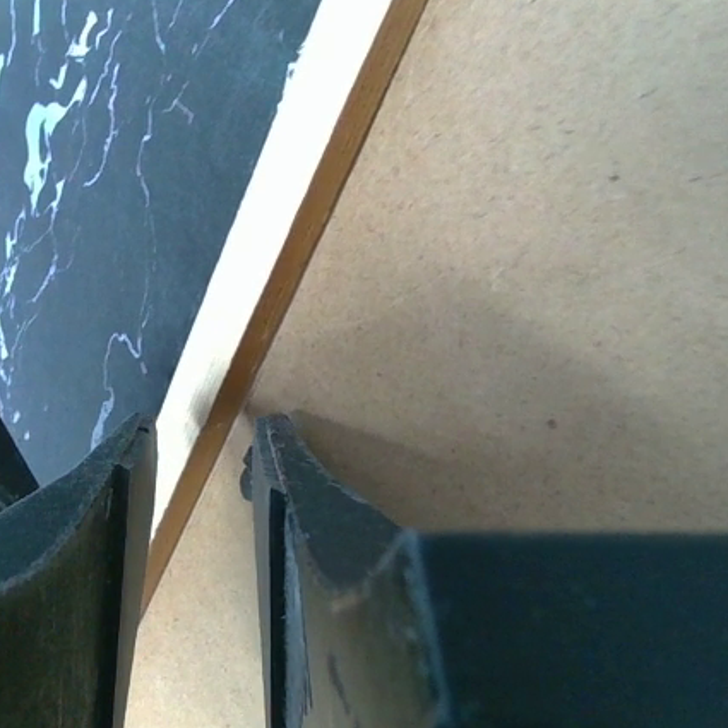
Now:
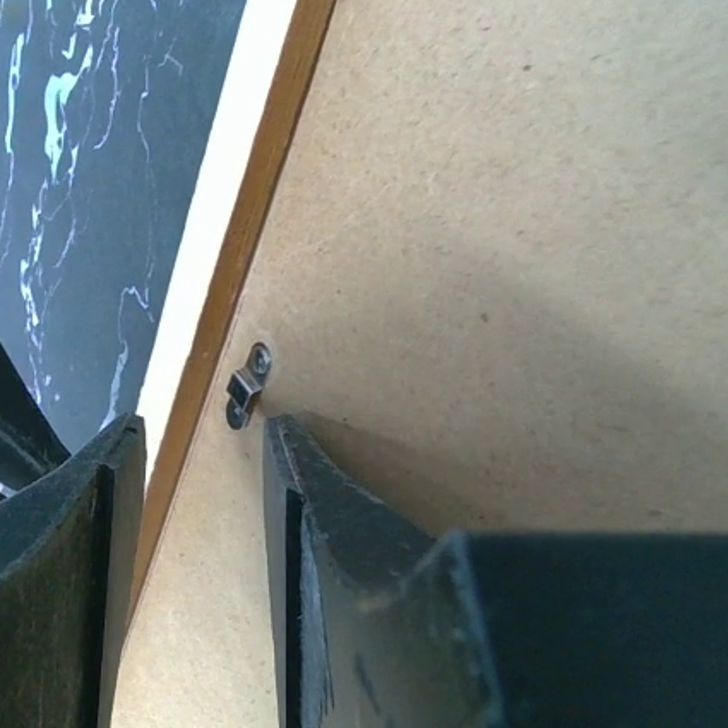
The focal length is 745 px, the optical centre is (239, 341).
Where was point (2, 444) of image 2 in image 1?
out of view
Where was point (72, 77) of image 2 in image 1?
[61, 109]
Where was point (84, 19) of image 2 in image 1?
[78, 51]
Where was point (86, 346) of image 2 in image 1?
[64, 388]
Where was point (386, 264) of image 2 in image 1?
[436, 357]
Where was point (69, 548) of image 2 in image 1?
on the gripper
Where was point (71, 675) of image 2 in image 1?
on the gripper
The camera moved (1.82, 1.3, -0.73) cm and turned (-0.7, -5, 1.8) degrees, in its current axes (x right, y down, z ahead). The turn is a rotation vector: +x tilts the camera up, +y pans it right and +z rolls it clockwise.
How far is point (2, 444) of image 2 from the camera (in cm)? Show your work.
In image 1: out of view, so can't triangulate
Depth ≈ 20.2 cm
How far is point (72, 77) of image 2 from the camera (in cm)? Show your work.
In image 1: (61, 109)
Lens distortion: small
With the camera's turn undone = (61, 109) rotated by (0.7, 5, -1.8) degrees = (121, 108)
Shift in x = 121 - 72 = 49 px
Pixels from centre = 121 - 239 = -118 px
Depth = (focal length · move right - pixels from centre · move ahead) / shift = (745 · 1.82 - (-118) · (-0.73)) / 49 = (1355.9 - 86.14) / 49 = 1269.76 / 49 = 25.9 cm
